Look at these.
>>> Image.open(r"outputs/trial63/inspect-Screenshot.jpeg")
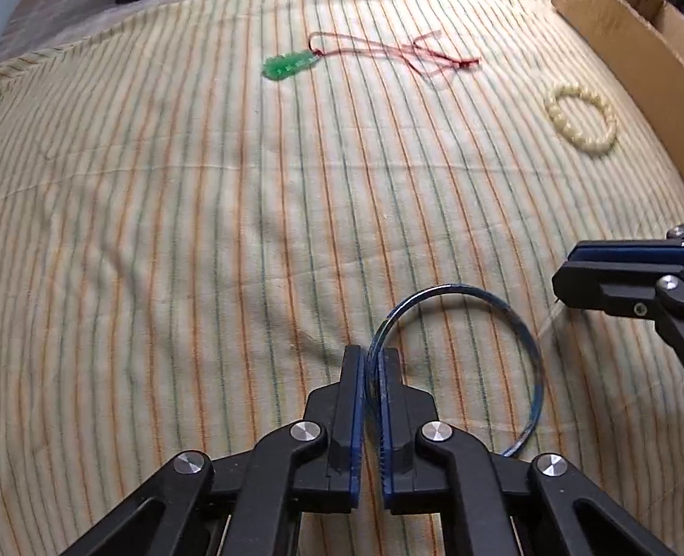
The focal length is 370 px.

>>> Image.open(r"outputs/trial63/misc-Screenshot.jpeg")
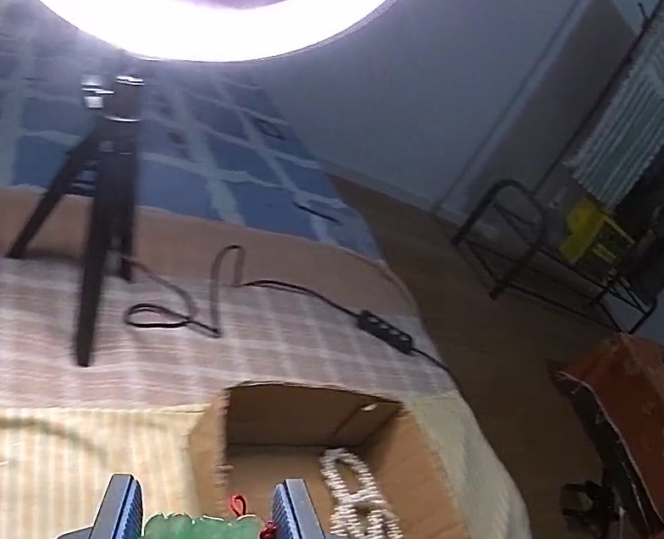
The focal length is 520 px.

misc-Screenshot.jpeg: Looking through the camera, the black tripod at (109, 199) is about 321 mm away.
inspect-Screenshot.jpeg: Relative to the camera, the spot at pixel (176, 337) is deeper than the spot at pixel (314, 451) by 49 mm.
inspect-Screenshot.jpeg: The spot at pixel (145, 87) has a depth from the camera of 173 mm.
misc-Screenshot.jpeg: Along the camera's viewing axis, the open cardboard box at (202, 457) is 285 mm out.
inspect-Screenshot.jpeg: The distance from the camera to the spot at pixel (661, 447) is 111 mm.
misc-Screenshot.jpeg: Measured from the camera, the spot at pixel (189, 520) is 106 mm away.
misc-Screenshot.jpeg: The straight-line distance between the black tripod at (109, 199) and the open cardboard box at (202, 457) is 178 mm.
